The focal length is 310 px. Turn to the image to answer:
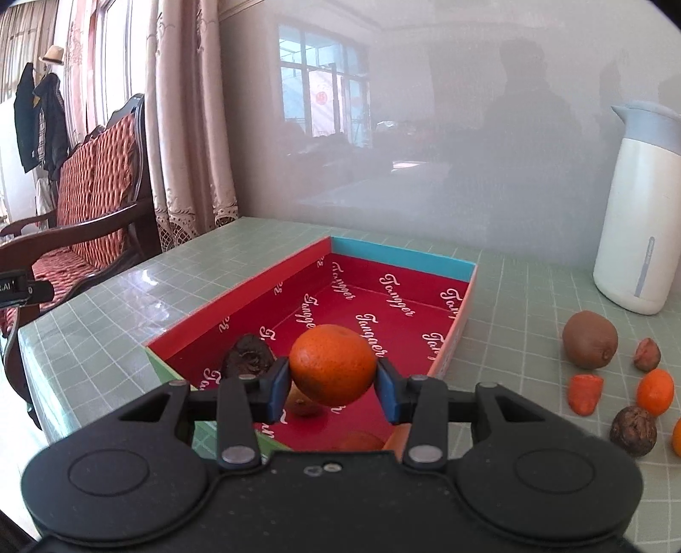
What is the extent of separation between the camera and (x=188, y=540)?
0.108 ft

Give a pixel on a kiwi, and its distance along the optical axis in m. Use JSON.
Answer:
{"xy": [590, 338], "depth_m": 0.192}

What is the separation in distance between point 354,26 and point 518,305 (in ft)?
1.693

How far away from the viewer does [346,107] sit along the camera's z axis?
1.622ft

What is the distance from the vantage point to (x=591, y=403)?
164 millimetres

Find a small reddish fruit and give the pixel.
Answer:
(647, 353)

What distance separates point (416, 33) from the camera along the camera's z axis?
37.0 centimetres

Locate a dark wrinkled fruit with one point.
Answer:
[633,430]

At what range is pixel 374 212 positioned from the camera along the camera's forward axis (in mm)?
551

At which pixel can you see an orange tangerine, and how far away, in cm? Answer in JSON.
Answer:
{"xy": [333, 364], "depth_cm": 11.3}

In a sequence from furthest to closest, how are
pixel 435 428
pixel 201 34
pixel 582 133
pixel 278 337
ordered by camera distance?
pixel 201 34, pixel 582 133, pixel 278 337, pixel 435 428

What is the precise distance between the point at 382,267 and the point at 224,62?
654 mm

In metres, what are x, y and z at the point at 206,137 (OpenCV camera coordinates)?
(-0.278, -0.331, 0.595)

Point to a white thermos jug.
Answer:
(639, 226)

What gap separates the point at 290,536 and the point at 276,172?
670 millimetres

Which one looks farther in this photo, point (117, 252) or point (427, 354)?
point (117, 252)

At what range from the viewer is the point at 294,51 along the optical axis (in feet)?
1.601

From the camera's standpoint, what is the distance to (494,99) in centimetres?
36.2

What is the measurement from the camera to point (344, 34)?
428 millimetres

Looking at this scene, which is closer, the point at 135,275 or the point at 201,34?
the point at 135,275

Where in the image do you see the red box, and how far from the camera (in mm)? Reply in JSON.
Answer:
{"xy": [396, 294], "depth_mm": 329}

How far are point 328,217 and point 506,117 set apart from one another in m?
0.375

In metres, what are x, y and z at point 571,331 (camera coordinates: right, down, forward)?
(0.202, 0.036, 0.213)
